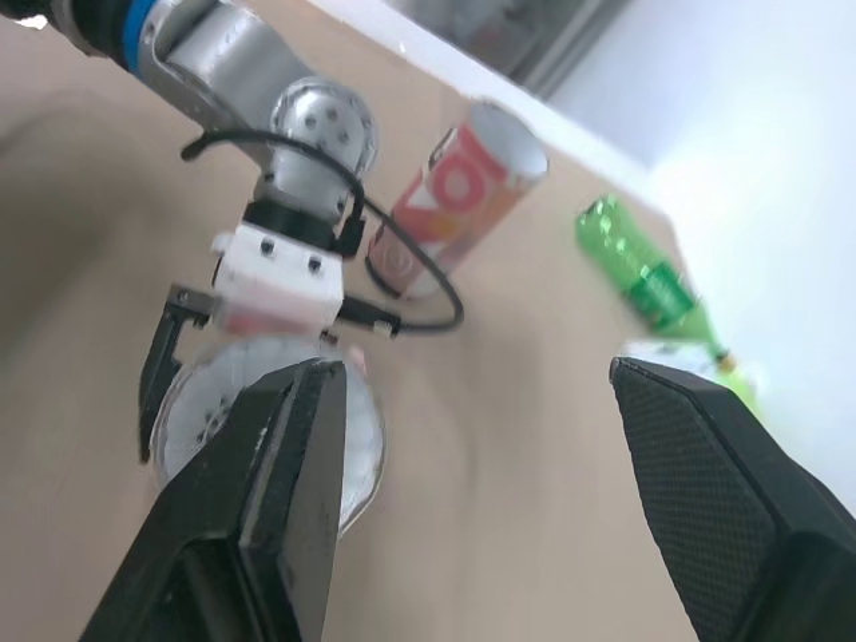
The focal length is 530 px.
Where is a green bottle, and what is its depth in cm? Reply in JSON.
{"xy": [637, 266], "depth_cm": 58.1}
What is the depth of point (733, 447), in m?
0.067
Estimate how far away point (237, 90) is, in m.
0.253
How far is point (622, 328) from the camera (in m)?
0.561
